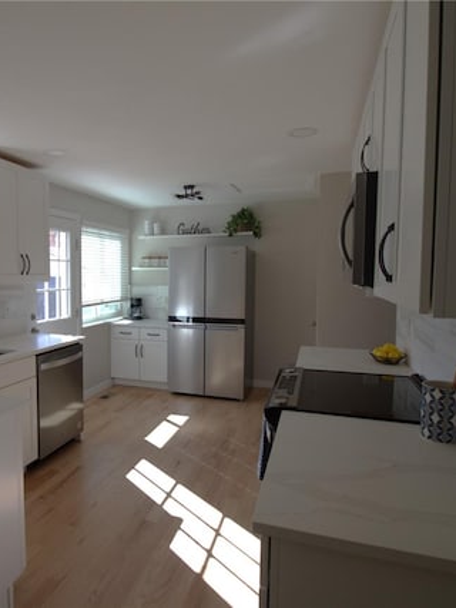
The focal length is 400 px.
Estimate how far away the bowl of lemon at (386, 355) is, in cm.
221.3
